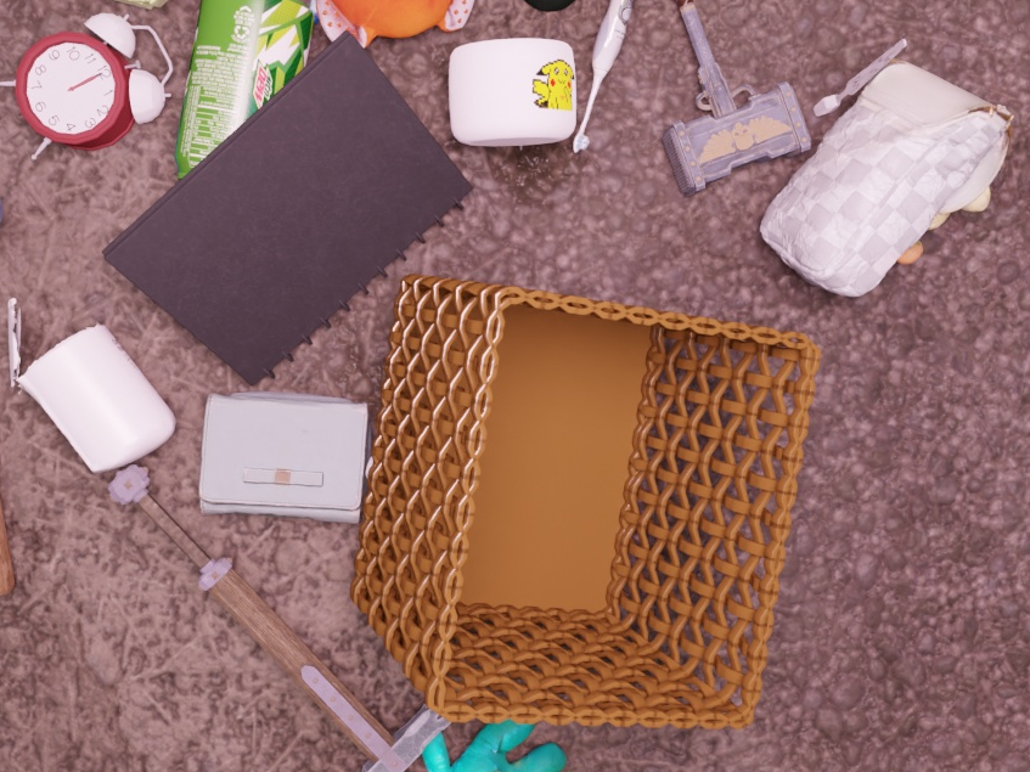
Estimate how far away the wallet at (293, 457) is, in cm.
86.7
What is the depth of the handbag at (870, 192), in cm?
83.3
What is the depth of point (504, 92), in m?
0.80
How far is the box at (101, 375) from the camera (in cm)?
84.2
